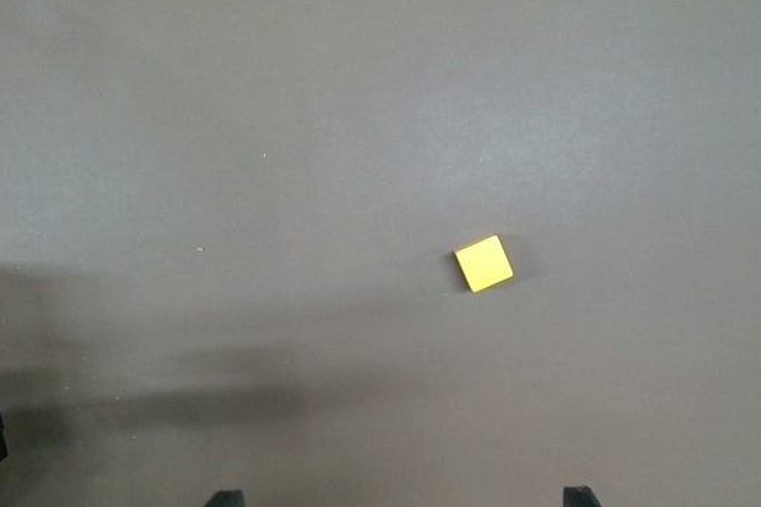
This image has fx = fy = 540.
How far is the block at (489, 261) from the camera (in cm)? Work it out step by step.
Physical span ≈ 5.4 cm
Opposite edges: (463, 273), (506, 254)
Span in the image = √((506 − 463)² + (273 − 254)²) = 47 px
Distance from the camera = focal length × physical span / span in the image = 540 × 5.4 / 47 = 62.0 cm
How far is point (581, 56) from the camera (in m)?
0.62
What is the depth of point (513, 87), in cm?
62.3
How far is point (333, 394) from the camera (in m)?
0.68
